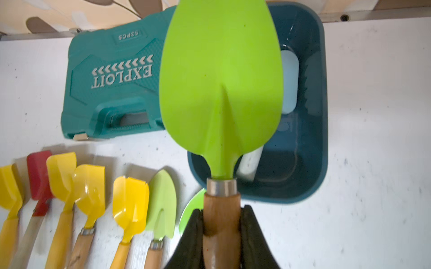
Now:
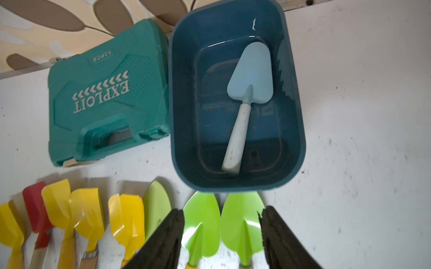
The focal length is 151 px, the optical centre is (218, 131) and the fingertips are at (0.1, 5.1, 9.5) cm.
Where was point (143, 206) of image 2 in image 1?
[148, 193]
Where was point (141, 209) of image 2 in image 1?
[146, 195]
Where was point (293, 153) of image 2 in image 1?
[309, 170]
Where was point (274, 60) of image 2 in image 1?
[302, 73]
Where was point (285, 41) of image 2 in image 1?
[319, 54]
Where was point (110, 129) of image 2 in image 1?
[126, 110]
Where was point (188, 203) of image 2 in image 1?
[194, 198]
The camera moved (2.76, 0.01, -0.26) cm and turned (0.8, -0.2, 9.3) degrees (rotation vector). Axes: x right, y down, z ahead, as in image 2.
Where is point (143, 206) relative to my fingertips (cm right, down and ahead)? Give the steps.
Same point in image 1: (148, 193)
Lens distortion: small
With the camera's turn undone = (148, 193) rotated by (-0.8, 0.2, -9.3) degrees = (159, 206)
Parallax in x = 159 - 143 = 16 px
Pixels from centre = 159 - 218 = -59 px
Depth = (focal length · move right - pixels from centre · move ahead) / parallax = (151 · 2.76 - (-59) · (-0.26)) / 16 = (416.76 - 15.34) / 16 = 401.42 / 16 = 25.1 cm
Right of the camera ≈ -12.6 cm
Down from the camera ≈ 11.7 cm
Offset = (right, down, depth) - fingertips = (-12.6, 11.7, 25.1) - (0.1, 5.1, 9.5) = (-12.7, 6.6, 15.6) cm
Would the fingertips close on that exact spot? no
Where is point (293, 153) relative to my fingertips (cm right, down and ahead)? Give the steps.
Same point in image 1: (309, 170)
Lens distortion: small
With the camera's turn undone = (309, 170) rotated by (-0.8, 0.2, -9.3) degrees = (315, 157)
Parallax in x = 315 - 293 = 22 px
Pixels from centre = 315 - 218 = 97 px
Depth = (focal length · move right - pixels from centre · move ahead) / parallax = (151 · 2.76 - 97 · (-0.26)) / 22 = (416.76 - (-25.22)) / 22 = 441.98 / 22 = 20.1 cm
Right of the camera ≈ 9.9 cm
Down from the camera ≈ 2.7 cm
Offset = (right, down, depth) - fingertips = (9.9, 2.7, 20.1) - (0.1, 5.1, 9.5) = (9.8, -2.4, 10.6) cm
Would the fingertips close on that exact spot? no
